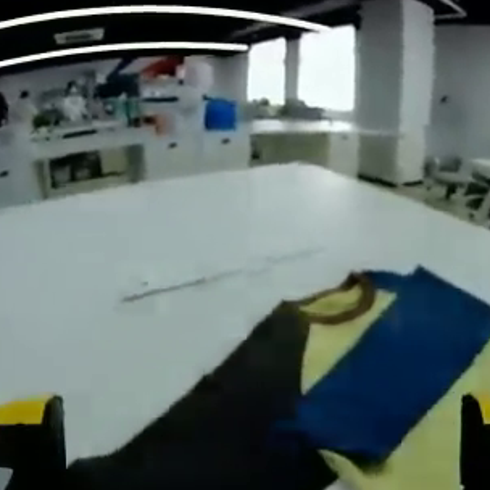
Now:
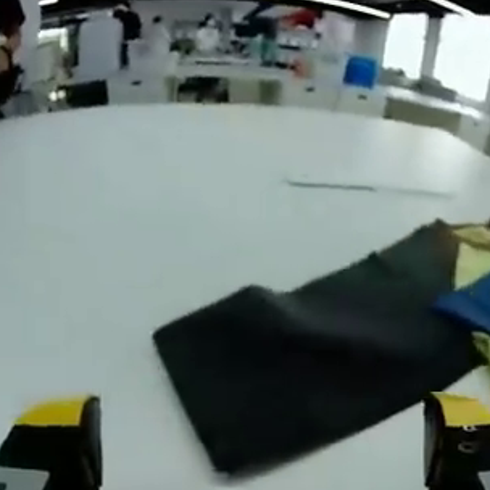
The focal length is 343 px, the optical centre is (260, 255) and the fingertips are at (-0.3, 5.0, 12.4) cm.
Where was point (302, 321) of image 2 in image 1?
[129, 486]
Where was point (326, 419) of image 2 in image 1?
out of view
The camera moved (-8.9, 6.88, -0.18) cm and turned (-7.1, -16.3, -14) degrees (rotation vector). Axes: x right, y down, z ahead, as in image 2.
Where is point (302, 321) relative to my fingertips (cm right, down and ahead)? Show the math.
Match in image 1: (129, 486)
Lens distortion: too large to triangulate
Depth ≈ 22.4 cm
Right of the camera = (x - centre x) × depth / focal length = (302 - 260) × 22.4 / 343 = 2.7 cm
Down from the camera = (y - centre y) × depth / focal length = (321 - 255) × 22.4 / 343 = 4.3 cm
Offset = (right, down, depth) - fingertips = (2.7, 4.3, 22.4) - (-0.3, 5.0, 12.4) = (3.0, -0.7, 10.0) cm
Between the fingers? no
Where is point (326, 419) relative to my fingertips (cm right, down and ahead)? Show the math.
Match in image 1: out of view, so can't triangulate
Depth ≈ 17.0 cm
Right of the camera ≈ 3.6 cm
Down from the camera ≈ 9.0 cm
Offset = (right, down, depth) - fingertips = (3.6, 9.0, 17.0) - (-0.3, 5.0, 12.4) = (3.9, 4.0, 4.6) cm
Between the fingers? no
